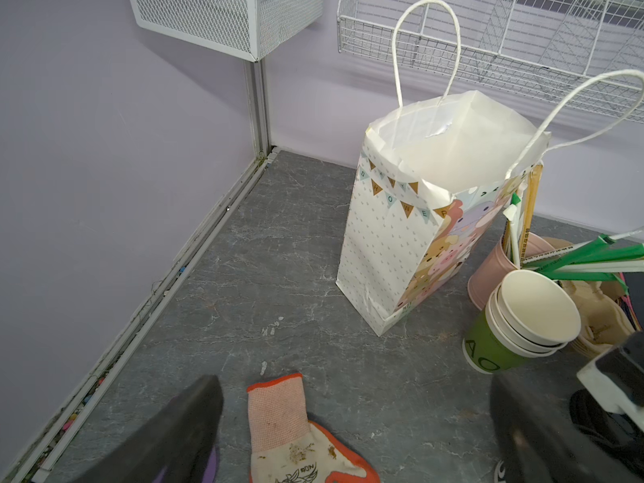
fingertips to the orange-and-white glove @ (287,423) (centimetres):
27
